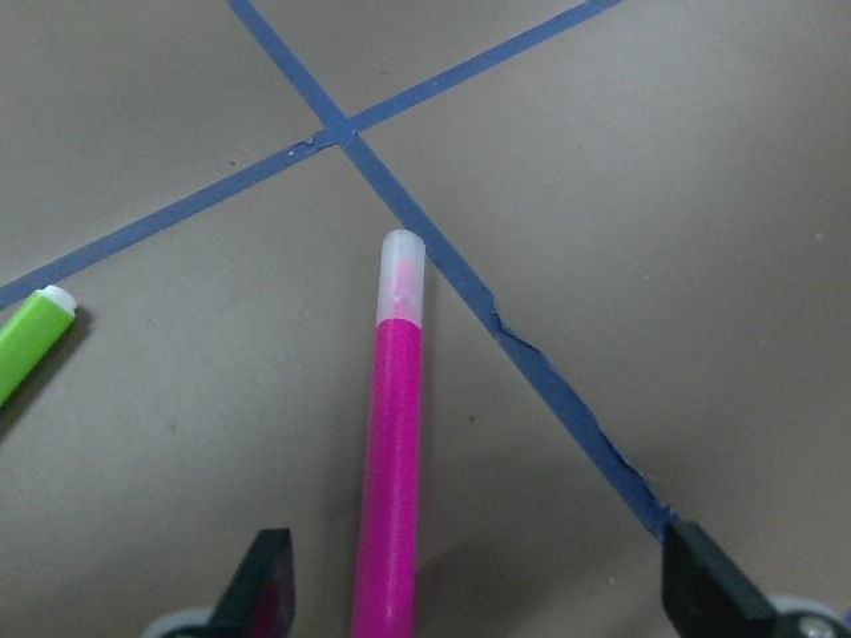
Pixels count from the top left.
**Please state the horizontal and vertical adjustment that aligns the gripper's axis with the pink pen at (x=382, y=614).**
2.4 centimeters to the left and 1.7 centimeters down.

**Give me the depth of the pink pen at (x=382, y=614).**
15.8 centimeters.

